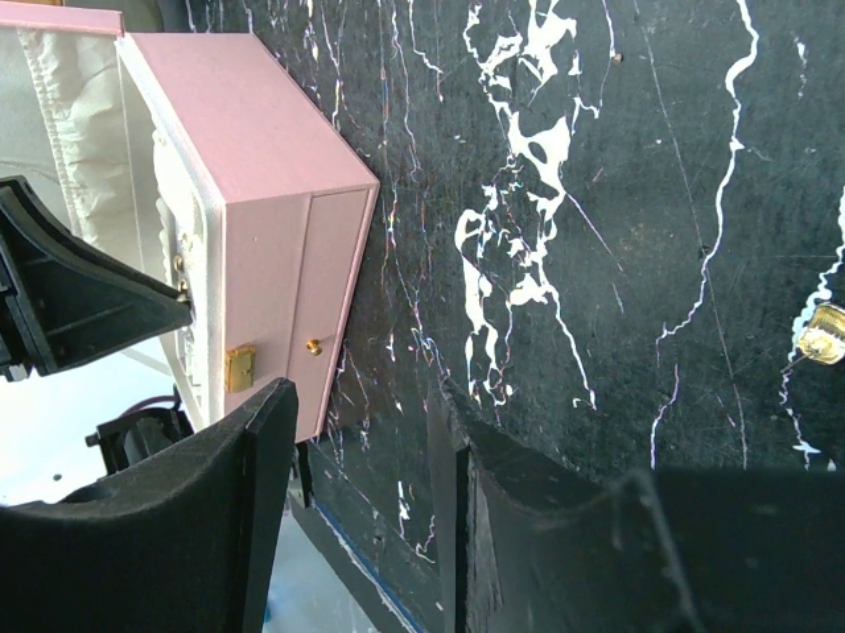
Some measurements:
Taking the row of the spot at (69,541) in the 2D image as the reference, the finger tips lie above it.
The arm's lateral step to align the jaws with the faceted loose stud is 11 cm to the right.
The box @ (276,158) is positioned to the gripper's left.
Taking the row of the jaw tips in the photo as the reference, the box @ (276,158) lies above it.
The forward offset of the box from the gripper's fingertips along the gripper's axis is 15 cm.
